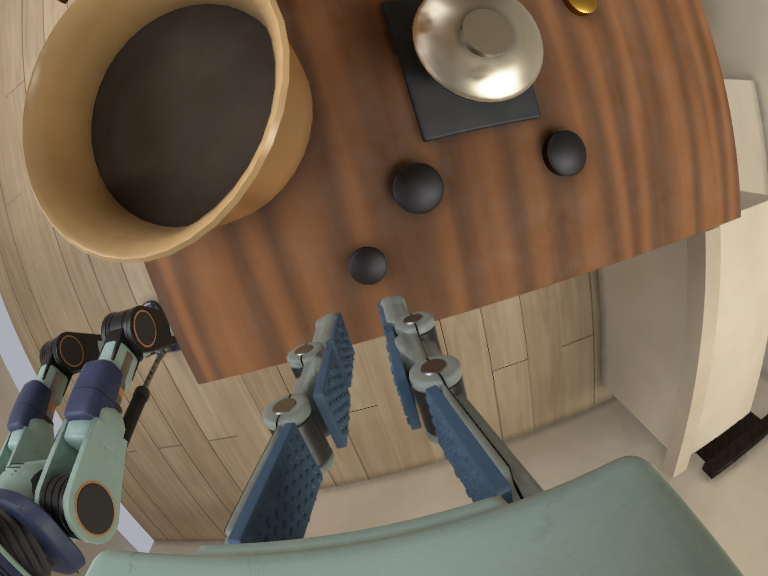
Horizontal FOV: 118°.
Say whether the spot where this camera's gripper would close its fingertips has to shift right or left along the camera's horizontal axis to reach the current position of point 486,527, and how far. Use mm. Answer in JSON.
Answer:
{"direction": "right", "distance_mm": 20}

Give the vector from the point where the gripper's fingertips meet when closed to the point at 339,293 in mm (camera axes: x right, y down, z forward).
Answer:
(-31, -21, 156)

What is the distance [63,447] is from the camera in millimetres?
420

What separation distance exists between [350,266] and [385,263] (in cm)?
2.9

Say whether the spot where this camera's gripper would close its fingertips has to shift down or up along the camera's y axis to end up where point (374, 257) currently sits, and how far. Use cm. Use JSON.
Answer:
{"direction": "up", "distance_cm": 5.1}

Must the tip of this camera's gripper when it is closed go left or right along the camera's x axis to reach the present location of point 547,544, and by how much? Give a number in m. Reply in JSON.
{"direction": "right", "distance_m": 0.026}

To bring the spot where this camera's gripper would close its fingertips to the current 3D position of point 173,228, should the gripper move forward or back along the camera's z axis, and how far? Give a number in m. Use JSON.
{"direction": "forward", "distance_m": 0.064}

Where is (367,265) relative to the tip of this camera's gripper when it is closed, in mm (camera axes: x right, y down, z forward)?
(-6, -45, 141)

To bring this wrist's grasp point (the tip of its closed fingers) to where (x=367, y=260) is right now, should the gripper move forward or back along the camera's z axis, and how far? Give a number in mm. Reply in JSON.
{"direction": "forward", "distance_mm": 140}

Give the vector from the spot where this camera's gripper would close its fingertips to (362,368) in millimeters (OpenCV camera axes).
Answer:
(-63, 241, 1049)

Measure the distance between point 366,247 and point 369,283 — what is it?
0.100 ft

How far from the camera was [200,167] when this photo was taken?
0.748ft

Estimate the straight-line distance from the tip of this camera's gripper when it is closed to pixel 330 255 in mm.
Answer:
160

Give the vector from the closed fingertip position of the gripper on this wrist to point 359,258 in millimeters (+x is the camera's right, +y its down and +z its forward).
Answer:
(-12, -50, 139)

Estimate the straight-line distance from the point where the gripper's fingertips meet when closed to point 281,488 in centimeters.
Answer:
8.9

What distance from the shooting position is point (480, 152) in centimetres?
29.5

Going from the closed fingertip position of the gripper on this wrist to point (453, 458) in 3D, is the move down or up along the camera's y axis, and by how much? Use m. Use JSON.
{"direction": "down", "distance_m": 0.020}

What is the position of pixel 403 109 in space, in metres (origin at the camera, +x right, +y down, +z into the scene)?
(0.016, -0.146, 0.282)

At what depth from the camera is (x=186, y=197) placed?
0.233 metres

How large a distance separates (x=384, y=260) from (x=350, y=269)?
0.029 m
